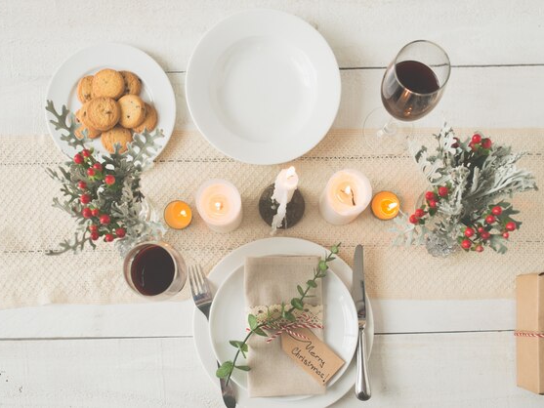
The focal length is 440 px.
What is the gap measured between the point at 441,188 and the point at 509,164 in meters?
0.10

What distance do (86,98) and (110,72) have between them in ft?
0.23

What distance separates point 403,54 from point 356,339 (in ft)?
1.72

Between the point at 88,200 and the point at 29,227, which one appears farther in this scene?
the point at 29,227

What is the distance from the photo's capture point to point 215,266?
85cm

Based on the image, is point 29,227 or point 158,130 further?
point 29,227

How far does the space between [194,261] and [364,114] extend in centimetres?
47

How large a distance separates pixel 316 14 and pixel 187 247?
576mm

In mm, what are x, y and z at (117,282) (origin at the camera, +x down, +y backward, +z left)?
(160, -882, 315)

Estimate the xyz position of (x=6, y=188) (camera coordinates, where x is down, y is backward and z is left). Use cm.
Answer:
(-3, -89, 55)

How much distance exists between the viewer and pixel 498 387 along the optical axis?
35.1 inches

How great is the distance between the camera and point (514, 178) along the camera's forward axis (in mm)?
674

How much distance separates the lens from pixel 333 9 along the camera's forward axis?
3.12 feet

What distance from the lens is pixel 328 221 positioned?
89 cm

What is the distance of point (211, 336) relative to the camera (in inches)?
32.2

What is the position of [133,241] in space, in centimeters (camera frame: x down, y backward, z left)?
(7, -76, 24)

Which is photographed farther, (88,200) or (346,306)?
(346,306)

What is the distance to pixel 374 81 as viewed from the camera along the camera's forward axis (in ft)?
3.06

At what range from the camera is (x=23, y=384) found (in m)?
0.88

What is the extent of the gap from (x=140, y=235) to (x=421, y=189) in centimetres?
57

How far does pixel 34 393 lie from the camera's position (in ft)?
2.89
